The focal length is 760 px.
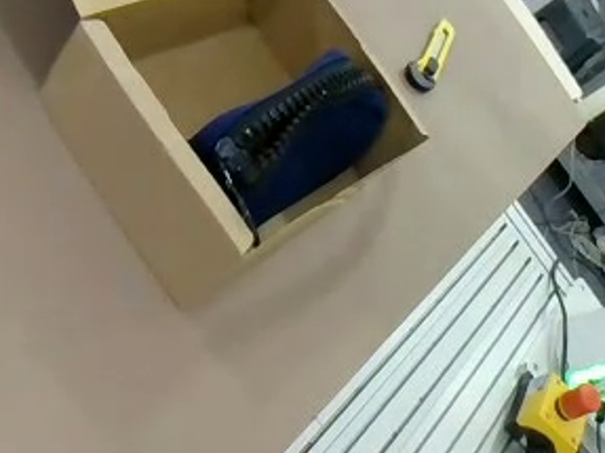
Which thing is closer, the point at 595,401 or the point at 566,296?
the point at 595,401

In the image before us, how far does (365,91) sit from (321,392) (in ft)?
0.757

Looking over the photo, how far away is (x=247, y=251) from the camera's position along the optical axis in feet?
1.519

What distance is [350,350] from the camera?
58.5 centimetres

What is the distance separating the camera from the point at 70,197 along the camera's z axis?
0.499 metres

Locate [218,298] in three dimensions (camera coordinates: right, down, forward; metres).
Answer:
(-0.060, 0.049, 0.535)

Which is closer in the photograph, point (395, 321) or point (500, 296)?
point (395, 321)

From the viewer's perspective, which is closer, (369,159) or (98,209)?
(98,209)

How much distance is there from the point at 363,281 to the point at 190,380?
0.191 m

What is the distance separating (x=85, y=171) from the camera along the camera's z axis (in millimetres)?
513

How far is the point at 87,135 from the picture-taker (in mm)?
497

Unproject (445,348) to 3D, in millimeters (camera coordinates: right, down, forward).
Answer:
(162, 139, 851)

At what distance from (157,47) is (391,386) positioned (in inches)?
16.38

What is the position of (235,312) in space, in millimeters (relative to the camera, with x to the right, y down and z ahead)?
(-48, 60, 539)

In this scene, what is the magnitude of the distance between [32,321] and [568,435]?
626 millimetres

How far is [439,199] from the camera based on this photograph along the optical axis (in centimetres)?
74.0

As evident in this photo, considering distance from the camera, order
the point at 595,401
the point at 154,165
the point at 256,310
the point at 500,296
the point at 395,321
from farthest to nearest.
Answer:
the point at 500,296 > the point at 595,401 > the point at 395,321 > the point at 256,310 > the point at 154,165

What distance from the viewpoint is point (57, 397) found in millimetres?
434

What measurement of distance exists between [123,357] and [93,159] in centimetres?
13.3

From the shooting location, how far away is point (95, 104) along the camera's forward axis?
0.479 meters

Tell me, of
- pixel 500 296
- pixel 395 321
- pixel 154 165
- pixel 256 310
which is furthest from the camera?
pixel 500 296

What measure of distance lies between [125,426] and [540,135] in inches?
26.30

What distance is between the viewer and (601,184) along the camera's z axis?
2.396 meters
